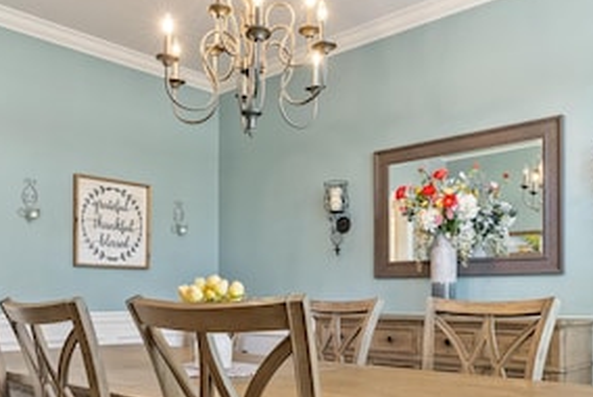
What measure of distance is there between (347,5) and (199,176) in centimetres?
168

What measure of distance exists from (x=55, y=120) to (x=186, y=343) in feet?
6.14

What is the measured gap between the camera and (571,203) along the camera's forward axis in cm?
324

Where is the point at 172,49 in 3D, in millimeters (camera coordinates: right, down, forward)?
(-419, -481, 2125)

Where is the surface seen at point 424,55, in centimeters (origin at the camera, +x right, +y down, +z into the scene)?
(73, -80, 387)

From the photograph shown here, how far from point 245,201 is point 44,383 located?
3.03m

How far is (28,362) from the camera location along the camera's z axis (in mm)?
1707

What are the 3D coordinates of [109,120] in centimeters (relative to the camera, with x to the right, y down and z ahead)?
(-128, -52, 425)

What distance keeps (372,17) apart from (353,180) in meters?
0.96

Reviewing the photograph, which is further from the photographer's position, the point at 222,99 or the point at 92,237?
the point at 222,99

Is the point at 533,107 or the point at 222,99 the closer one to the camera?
the point at 533,107

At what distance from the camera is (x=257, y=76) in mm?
2363

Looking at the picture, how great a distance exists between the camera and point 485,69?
11.9 ft

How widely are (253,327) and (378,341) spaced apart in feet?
7.68

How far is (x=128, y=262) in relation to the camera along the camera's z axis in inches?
165

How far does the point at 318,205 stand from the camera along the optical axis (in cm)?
426

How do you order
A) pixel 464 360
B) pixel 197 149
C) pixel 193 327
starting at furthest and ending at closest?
pixel 197 149, pixel 464 360, pixel 193 327

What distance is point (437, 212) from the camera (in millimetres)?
3273

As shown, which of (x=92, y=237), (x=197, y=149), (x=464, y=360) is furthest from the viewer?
(x=197, y=149)

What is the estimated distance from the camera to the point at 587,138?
10.6ft

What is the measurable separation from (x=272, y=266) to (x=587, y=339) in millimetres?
2132

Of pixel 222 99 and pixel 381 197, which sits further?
pixel 222 99

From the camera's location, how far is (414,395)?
62.5 inches
